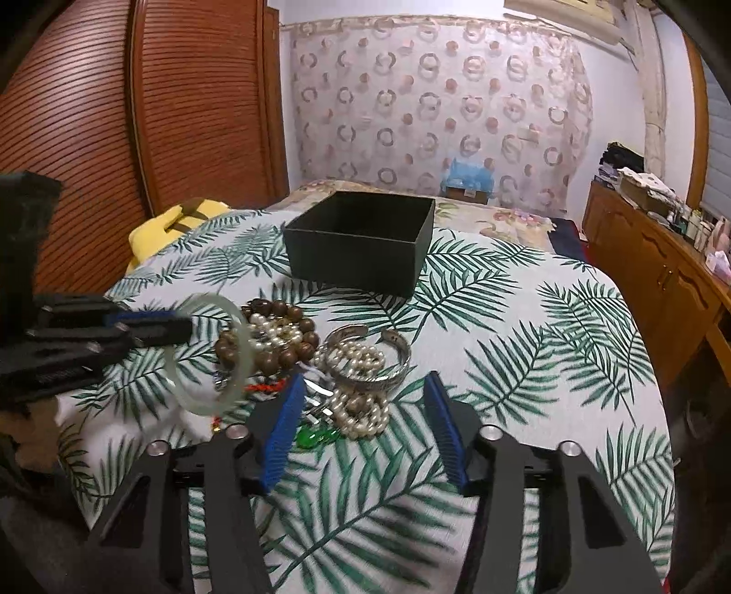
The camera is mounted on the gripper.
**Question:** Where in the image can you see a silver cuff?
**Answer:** x=370, y=357

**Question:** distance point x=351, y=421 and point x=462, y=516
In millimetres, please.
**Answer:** roughly 85 millimeters

